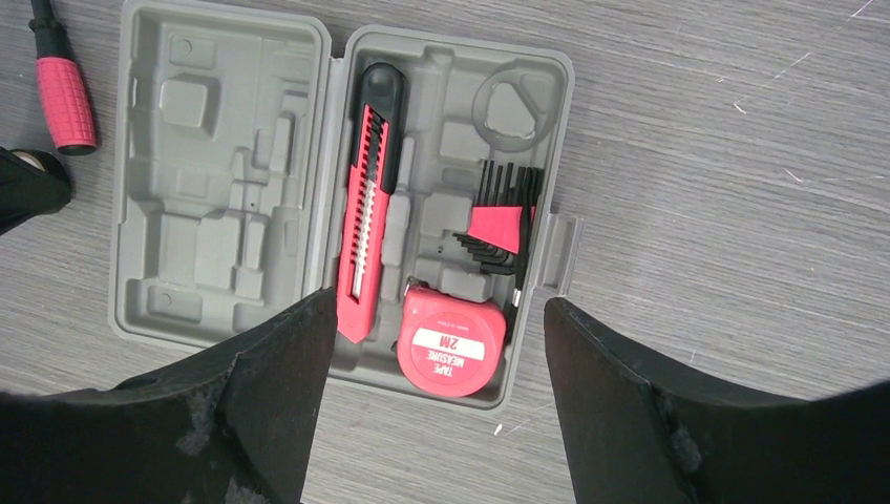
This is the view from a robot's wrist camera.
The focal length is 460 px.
how far forward must the claw go to be level with the tape measure
Tell me briefly.
Approximately 45 mm.
how far forward must the claw go to be level with the red-handled screwdriver at (60, 81)
Tell me briefly.
Approximately 166 mm.
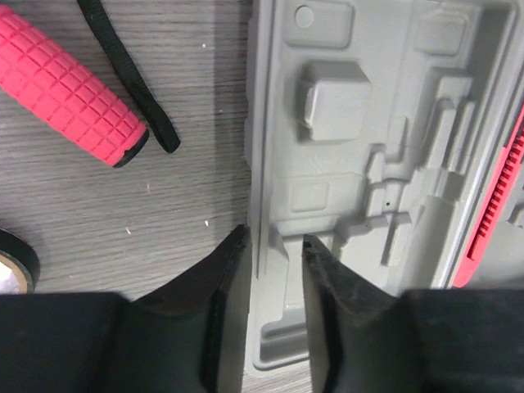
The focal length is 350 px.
how far forward must the claw go to be level with the screwdriver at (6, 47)
Tell me briefly.
Approximately 15 mm.
